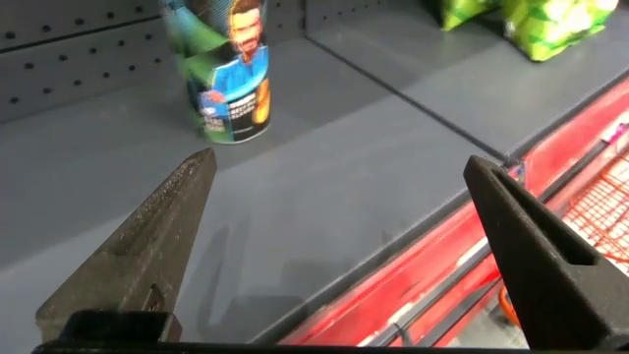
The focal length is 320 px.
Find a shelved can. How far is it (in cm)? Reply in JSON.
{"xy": [217, 39], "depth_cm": 21.4}
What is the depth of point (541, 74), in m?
0.37
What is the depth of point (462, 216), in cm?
22.5
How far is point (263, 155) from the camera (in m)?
0.26
